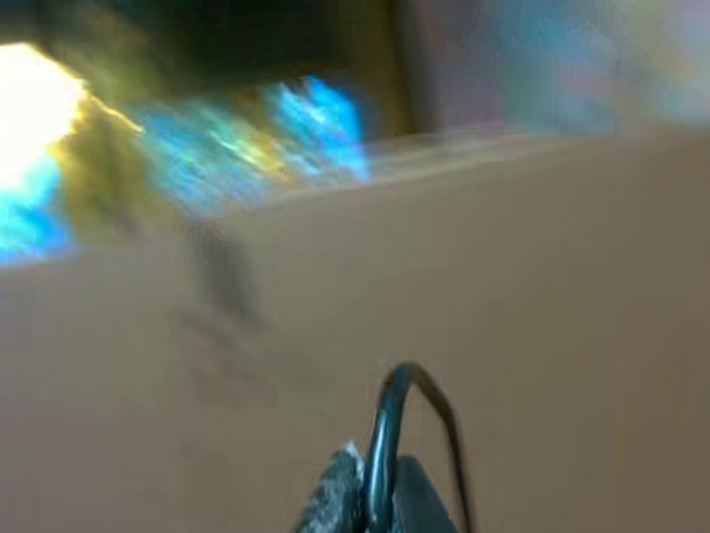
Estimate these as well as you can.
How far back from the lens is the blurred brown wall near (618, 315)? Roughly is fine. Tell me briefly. The z-distance from the camera to the blurred brown wall near (618, 315) is 43 centimeters.
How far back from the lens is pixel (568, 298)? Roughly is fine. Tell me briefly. The z-distance from the camera to pixel (568, 298) is 42 centimeters.
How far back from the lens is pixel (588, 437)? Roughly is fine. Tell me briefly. The z-distance from the camera to pixel (588, 437) is 44 centimeters.
